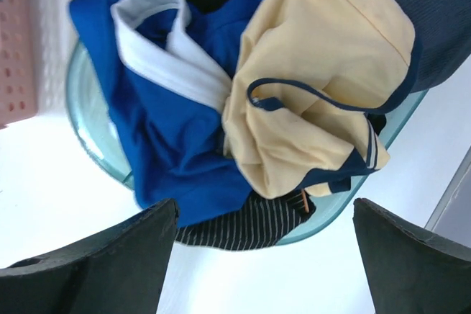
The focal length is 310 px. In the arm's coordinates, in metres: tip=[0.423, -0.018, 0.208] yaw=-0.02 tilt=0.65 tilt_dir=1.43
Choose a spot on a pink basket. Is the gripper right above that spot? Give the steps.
Pink basket: at (1, 73)
Going straight down, the gripper lands at: (255, 166)
Gap right in the picture ≈ -0.202 m
Gap up in the picture ≈ 0.067 m
Picture right, in the arm's axes = (cos(yaw), sin(yaw)) = (cos(-0.02), sin(-0.02)) = (1.000, -0.020)
Picture up, in the arm's axes = (-sin(yaw), cos(yaw)) = (0.020, 1.000)
Move = gap right * picture right + gap up * picture up = -0.202 * (1.000, -0.020) + 0.067 * (0.020, 1.000) = (-0.201, 0.071) m
Target = tip + move = (0.423, -0.018) + (-0.201, 0.071) = (0.222, 0.053) m
Distance to move = sqrt((-0.201)^2 + 0.071^2) = 0.213 m
Lined up (within 0.02 m)? 0.213 >= 0.02, so no
